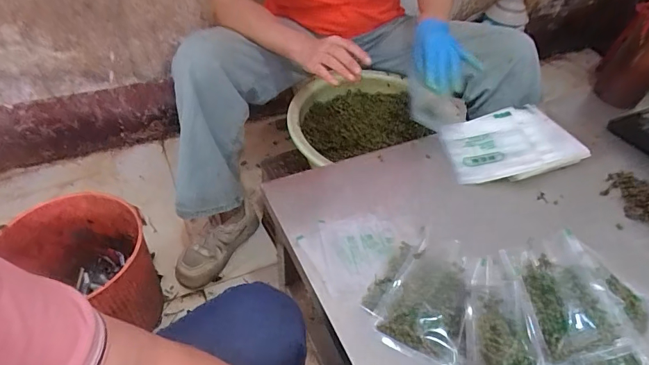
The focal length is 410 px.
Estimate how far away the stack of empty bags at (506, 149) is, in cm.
68.6
